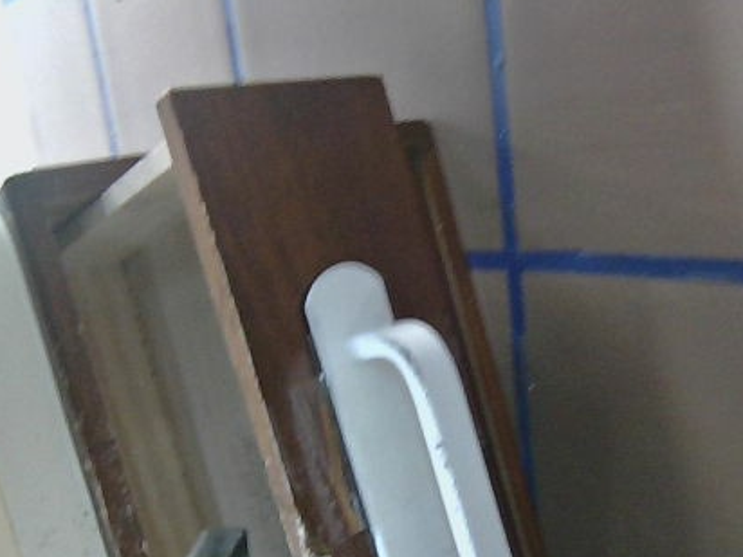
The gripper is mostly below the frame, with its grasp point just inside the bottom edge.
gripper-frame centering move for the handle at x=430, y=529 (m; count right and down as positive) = [-0.017, 0.042]
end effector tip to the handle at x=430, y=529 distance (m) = 0.101
